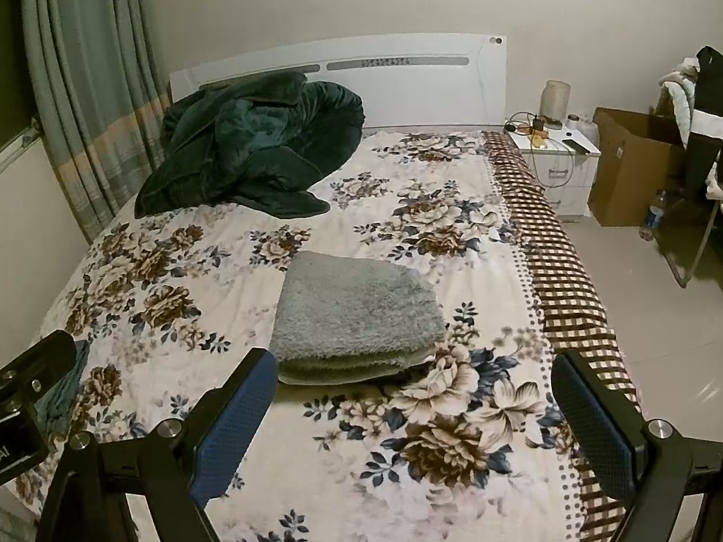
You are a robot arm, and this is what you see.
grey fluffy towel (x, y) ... 354,317
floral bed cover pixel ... 451,446
